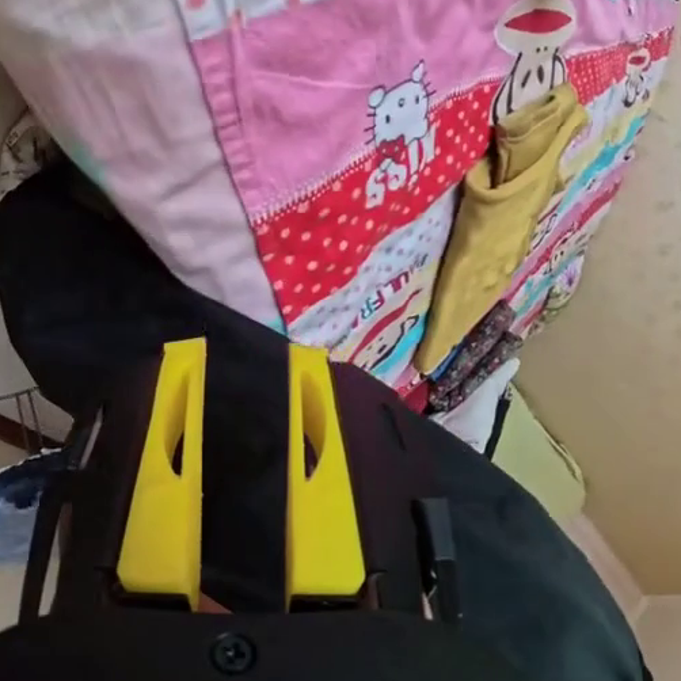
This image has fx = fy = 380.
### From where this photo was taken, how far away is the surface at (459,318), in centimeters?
Roughly 78.0 cm.

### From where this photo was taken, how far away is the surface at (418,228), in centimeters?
Roughly 49.1 cm.

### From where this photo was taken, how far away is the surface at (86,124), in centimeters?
Roughly 16.2 cm.

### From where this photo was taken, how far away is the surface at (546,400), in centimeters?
Roughly 303.7 cm.

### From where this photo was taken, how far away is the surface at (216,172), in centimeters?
Roughly 23.3 cm.

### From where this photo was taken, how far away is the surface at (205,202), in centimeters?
Roughly 24.2 cm.

